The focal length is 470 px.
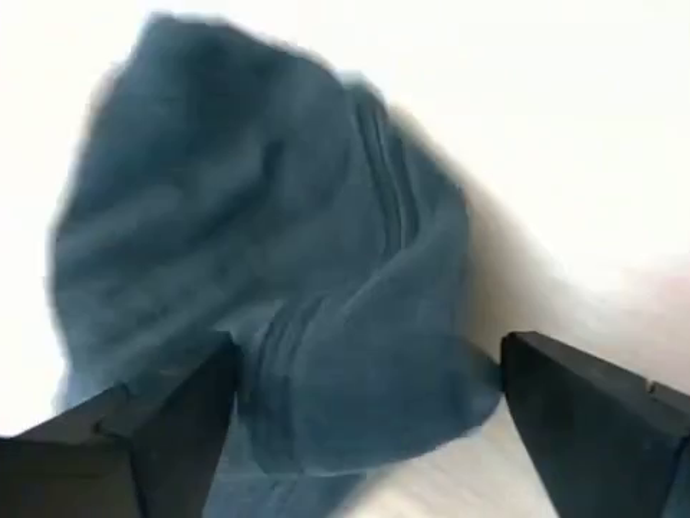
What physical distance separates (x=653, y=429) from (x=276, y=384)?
0.070 meters

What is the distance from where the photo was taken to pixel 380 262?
125 millimetres

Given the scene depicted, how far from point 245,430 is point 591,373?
74 mm

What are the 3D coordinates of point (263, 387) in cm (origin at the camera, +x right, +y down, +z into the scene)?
(-1.9, 2.9, 10.6)

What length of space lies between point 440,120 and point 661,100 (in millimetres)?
55

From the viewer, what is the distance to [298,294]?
0.428 ft

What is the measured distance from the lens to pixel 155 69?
142 millimetres

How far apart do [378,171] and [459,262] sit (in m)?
0.034

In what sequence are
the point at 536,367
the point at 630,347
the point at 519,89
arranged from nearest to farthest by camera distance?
the point at 536,367, the point at 630,347, the point at 519,89

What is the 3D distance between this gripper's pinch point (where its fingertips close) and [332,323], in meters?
0.009

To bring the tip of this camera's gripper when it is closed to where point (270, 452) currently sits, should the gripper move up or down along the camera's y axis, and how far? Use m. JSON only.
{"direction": "down", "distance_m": 0.026}

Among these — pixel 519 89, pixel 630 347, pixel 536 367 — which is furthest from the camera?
pixel 519 89

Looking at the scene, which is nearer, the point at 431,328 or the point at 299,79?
the point at 431,328

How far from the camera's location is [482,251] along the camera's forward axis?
13.3 cm

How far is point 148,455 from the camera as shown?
6.2 cm

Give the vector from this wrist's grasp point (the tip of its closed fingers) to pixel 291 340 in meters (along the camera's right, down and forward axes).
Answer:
(-0.018, 0.000, 0.000)

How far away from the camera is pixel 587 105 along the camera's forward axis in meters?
0.122

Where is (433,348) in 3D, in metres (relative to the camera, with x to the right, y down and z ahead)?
(0.020, 0.020, 0.105)

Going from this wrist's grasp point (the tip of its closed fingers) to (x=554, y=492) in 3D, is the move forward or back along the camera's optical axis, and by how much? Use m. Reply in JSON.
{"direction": "back", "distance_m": 0.023}

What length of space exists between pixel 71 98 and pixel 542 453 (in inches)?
12.77

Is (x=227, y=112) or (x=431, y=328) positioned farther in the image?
(x=227, y=112)

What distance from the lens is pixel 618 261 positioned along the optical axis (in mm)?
114

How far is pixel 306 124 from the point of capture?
0.453 ft

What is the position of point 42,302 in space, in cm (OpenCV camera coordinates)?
(-19.1, 2.8, 28.3)

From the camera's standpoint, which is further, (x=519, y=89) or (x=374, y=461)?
(x=519, y=89)

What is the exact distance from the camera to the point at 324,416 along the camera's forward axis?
0.104 metres

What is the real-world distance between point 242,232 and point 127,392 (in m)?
0.076
